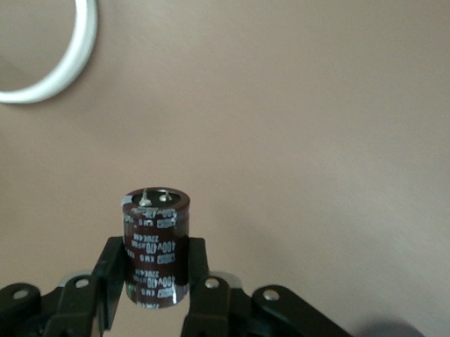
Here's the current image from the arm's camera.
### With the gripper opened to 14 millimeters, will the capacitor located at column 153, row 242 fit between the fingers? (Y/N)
N

